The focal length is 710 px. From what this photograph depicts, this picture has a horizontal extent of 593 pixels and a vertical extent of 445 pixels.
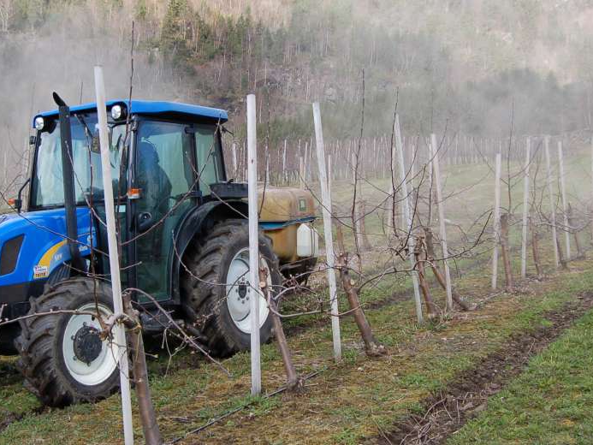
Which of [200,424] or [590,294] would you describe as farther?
[590,294]

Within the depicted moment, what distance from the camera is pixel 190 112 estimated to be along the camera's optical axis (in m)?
5.95

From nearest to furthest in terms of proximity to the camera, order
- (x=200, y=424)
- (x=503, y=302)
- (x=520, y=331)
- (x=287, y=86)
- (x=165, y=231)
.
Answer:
1. (x=200, y=424)
2. (x=165, y=231)
3. (x=520, y=331)
4. (x=503, y=302)
5. (x=287, y=86)

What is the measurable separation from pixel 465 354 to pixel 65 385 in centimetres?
332

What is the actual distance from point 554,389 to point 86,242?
353 centimetres

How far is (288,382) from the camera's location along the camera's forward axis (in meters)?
5.03

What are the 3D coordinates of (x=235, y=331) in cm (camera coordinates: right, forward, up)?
(-54, 616, -95)

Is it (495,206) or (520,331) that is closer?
(520,331)

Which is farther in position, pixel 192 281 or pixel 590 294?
pixel 590 294

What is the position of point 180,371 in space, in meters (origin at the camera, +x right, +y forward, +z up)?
(-0.97, 5.84, -1.25)

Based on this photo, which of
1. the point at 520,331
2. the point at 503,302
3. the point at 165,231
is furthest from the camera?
the point at 503,302

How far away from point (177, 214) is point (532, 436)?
3.19 metres

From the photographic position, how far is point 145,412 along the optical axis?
3534 millimetres

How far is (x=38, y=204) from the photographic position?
561 cm

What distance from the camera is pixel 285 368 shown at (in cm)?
519

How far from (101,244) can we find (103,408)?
49.7 inches

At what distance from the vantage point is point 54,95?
3.96 metres

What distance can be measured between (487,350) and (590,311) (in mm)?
2352

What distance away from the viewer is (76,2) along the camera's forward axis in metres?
73.8

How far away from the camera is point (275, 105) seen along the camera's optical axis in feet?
28.1

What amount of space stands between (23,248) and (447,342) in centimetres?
384

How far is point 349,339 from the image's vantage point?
6.92m

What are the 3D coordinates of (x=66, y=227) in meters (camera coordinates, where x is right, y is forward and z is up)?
(-1.68, 5.06, -0.03)
